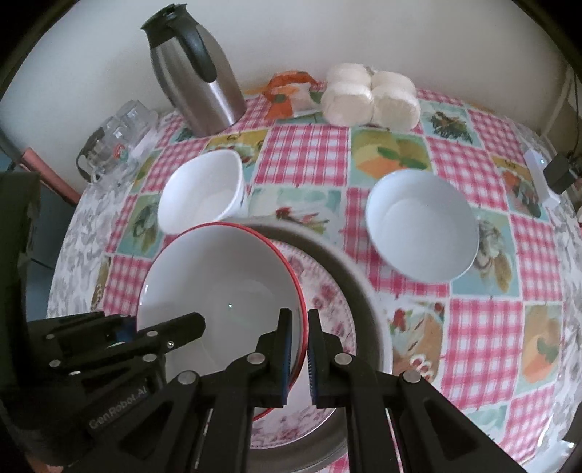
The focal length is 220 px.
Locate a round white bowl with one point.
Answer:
(422,226)

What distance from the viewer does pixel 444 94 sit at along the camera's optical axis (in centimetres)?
29.9

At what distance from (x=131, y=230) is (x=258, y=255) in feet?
1.060

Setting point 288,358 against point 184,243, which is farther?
point 184,243

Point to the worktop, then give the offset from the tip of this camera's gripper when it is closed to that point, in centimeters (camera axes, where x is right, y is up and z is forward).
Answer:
(305, 153), offset (1.3, 17.9, 15.7)

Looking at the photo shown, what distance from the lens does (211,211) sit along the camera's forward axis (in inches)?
11.09

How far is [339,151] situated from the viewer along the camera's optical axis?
277 millimetres

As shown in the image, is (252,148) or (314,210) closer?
(314,210)

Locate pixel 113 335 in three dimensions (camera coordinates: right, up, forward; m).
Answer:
(-0.119, -0.052, 0.103)

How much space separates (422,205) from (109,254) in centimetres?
48.7

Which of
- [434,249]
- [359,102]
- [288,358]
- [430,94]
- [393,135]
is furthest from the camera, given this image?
[430,94]

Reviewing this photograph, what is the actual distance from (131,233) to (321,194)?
1.047 feet

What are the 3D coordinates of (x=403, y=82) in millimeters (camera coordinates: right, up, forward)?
(162, 259, 227)

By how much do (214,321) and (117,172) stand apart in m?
0.467

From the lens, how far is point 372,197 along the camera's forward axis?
186 millimetres

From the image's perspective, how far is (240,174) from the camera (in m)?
0.212

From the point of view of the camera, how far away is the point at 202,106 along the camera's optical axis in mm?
297

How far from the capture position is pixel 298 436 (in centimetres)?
12.6

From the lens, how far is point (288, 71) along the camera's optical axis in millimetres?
327
